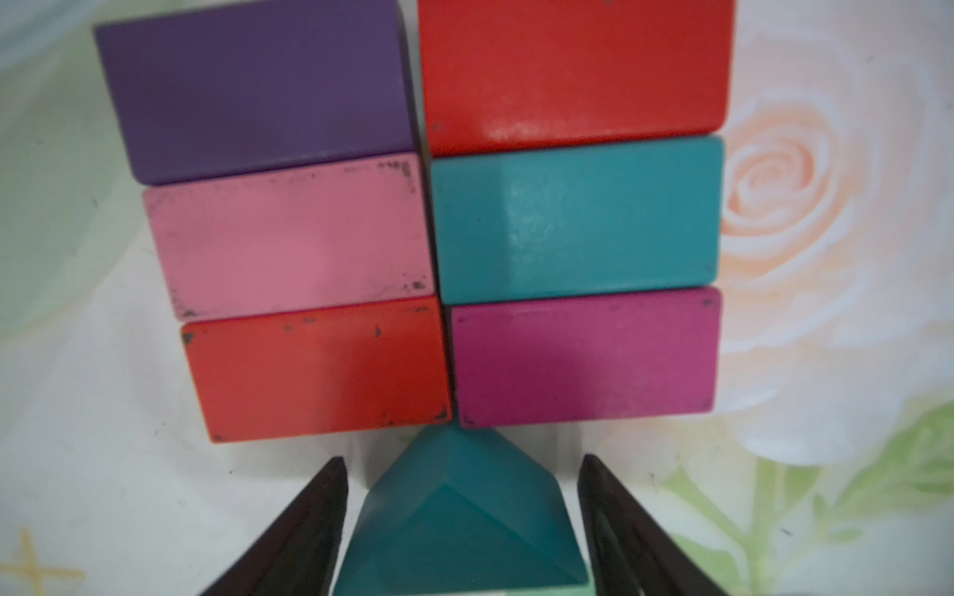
The photo places the teal triangular wooden block at a depth of 7.0 cm.
